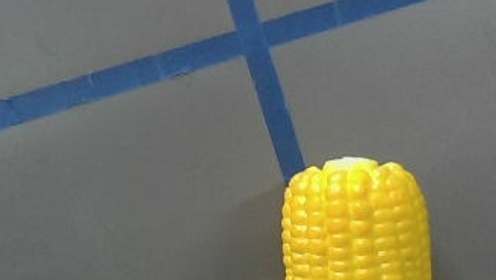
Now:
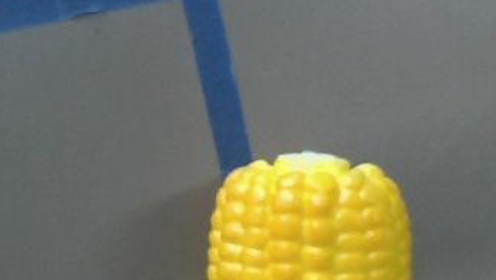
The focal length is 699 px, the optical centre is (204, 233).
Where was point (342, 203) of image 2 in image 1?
[375, 189]
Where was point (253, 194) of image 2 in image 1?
[311, 189]
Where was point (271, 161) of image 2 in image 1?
[320, 166]
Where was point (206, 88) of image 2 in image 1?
[268, 119]
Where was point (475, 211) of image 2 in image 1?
[477, 192]
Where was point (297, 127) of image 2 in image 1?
[336, 141]
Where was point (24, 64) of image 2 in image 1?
[140, 113]
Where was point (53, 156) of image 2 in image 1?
[164, 176]
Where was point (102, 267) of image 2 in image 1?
[203, 254]
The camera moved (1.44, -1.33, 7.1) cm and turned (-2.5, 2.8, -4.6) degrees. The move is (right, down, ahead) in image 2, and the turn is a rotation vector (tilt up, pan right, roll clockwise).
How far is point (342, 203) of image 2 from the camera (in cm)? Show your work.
Same point in image 1: (375, 189)
Lens distortion: small
Corrected for the turn = (375, 189) rotated by (2.5, -2.8, 4.6) degrees = (344, 171)
Parallax in y = 171 - 203 = -32 px
Pixels from centre = 171 - 233 = -62 px
Depth = (focal length * move down - pixels from centre * move ahead) / parallax = (699 * (-1.33) - (-62) * 7.1) / (-32) = (-929.67 - (-440.2)) / (-32) = -489.47 / (-32) = 15.3 cm
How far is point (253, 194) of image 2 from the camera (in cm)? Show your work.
Same point in image 1: (311, 189)
Lens distortion: small
Corrected for the turn = (311, 189) rotated by (2.5, -2.8, 4.6) degrees = (281, 166)
Parallax in x = 281 - 253 = 28 px
Pixels from centre = 281 - 204 = 77 px
Depth = (focal length * move right - pixels from centre * move ahead) / parallax = (699 * 1.44 - 77 * 7.1) / 28 = (1006.56 - 546.7) / 28 = 459.86 / 28 = 16.4 cm
